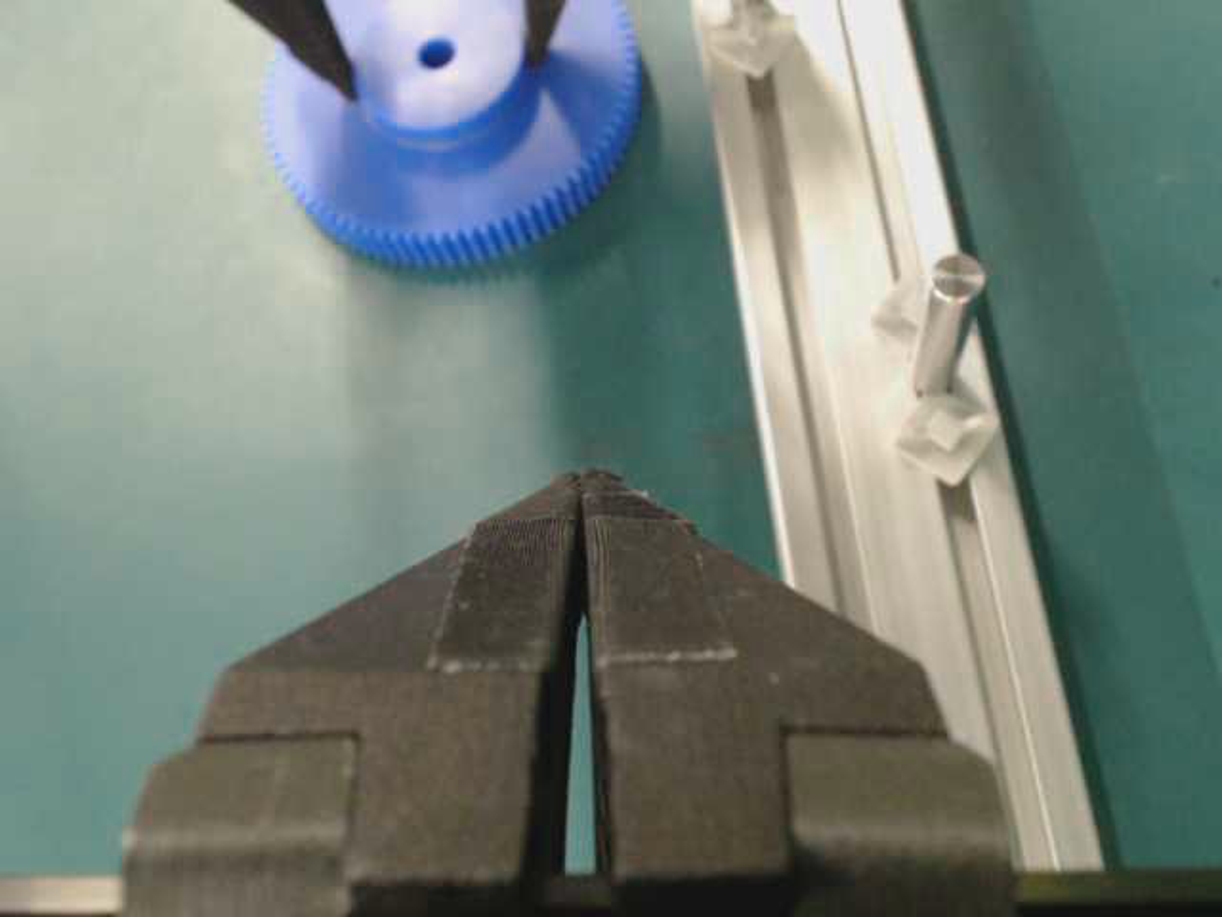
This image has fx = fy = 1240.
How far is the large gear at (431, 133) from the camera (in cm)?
39.1
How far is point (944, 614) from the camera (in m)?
0.304
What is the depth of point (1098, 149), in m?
0.358
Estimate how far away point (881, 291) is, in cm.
33.1
